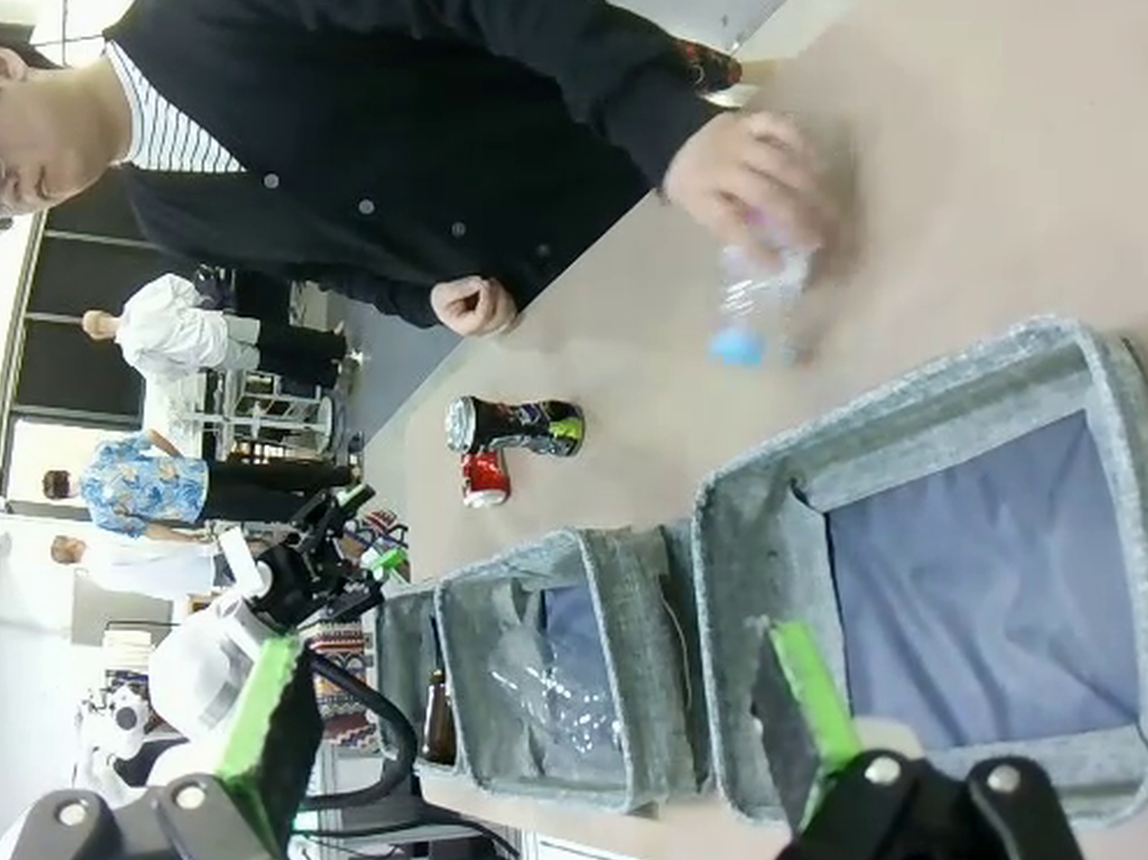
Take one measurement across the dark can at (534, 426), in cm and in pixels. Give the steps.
Physical size ≈ 13.9 cm
Endpoints: (446, 424), (583, 428)
Size in the image = √((583 − 446)² + (428 − 424)²) = 137 px
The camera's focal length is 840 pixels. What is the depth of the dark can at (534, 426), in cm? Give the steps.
Depth = focal length × physical size / size in the image = 840 × 13.9 / 137 = 85.2 cm
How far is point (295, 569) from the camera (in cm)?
85.9
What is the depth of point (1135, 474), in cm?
27.2
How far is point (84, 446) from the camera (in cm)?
569.9
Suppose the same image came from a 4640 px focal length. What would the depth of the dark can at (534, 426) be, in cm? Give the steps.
Depth = focal length × physical size / size in the image = 4640 × 13.9 / 137 = 470.8 cm
